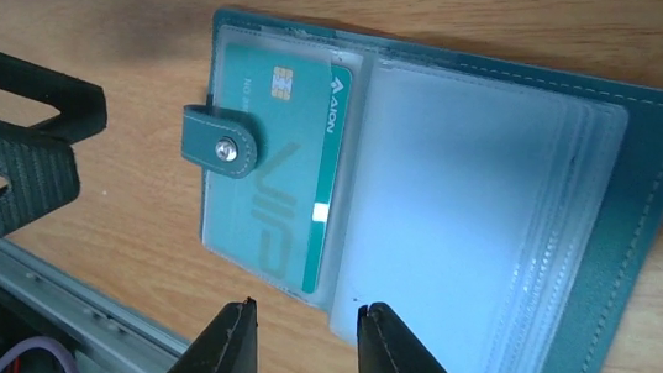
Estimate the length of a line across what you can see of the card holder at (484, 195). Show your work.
Physical size ≈ 14.9 cm
Edges: (208, 103), (634, 276)
Size in pixels = √((634 - 208)² + (276 - 103)²) = 460 px
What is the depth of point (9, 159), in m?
0.110
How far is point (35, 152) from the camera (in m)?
0.112
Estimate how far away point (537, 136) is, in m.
0.122
